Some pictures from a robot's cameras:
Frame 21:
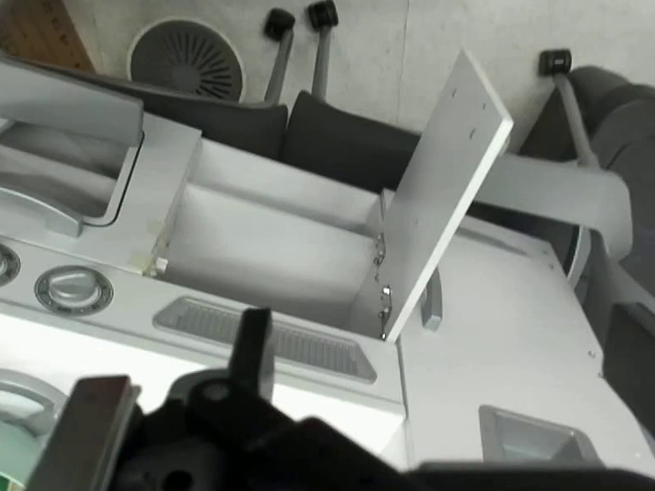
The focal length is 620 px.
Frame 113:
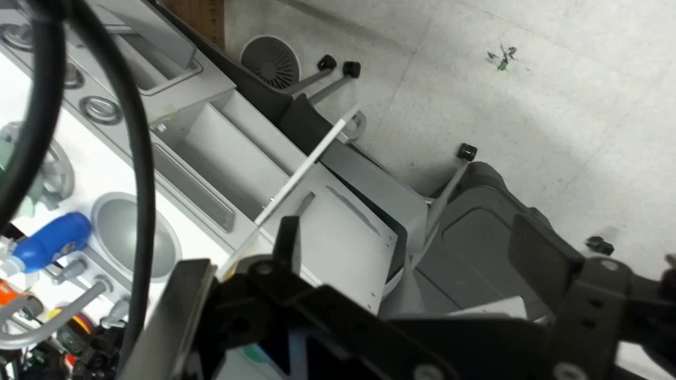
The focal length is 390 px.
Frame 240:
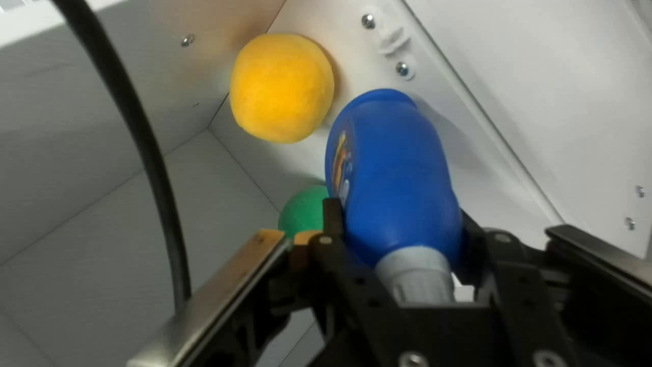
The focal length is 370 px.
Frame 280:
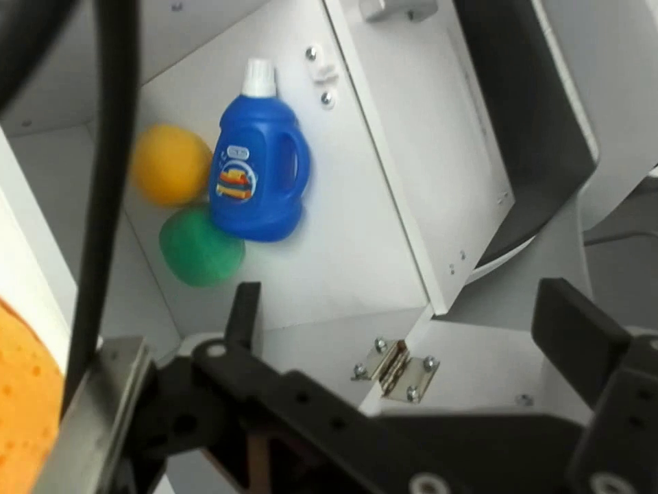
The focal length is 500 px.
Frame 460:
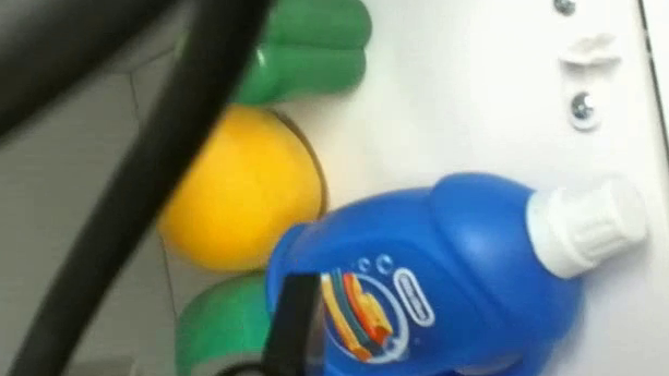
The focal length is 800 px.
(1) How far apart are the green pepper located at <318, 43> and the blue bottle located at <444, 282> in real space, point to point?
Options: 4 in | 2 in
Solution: 4 in
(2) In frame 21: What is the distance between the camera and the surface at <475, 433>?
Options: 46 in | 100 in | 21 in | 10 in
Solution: 21 in
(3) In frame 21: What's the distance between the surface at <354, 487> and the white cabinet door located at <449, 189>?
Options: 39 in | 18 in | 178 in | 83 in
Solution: 18 in
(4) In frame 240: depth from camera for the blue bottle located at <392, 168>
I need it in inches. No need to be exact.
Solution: 6 in
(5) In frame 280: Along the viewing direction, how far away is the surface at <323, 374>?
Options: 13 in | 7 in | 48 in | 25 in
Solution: 13 in
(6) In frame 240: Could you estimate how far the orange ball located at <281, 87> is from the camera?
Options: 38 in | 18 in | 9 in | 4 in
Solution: 9 in
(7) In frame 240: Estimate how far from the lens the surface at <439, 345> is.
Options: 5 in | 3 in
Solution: 3 in
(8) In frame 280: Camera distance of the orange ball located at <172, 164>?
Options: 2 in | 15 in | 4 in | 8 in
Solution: 15 in
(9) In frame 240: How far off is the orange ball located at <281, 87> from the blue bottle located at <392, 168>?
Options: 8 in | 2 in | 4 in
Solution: 4 in
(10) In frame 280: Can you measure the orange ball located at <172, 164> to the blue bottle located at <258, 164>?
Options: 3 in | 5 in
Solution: 3 in
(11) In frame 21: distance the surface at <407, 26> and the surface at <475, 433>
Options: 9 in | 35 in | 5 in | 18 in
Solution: 35 in
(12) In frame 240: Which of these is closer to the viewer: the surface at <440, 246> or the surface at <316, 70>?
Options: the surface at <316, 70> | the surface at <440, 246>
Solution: the surface at <440, 246>
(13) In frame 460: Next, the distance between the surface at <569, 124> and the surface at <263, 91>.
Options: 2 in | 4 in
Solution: 4 in
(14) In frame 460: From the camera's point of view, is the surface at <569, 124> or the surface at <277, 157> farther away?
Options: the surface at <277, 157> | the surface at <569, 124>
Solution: the surface at <277, 157>
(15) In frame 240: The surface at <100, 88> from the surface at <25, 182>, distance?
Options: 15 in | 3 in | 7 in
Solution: 3 in
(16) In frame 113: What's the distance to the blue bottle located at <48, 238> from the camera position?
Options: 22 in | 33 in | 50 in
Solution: 22 in
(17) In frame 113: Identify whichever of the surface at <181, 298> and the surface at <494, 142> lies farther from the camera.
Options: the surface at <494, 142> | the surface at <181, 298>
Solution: the surface at <494, 142>
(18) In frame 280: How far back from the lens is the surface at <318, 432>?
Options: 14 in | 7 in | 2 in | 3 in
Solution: 3 in
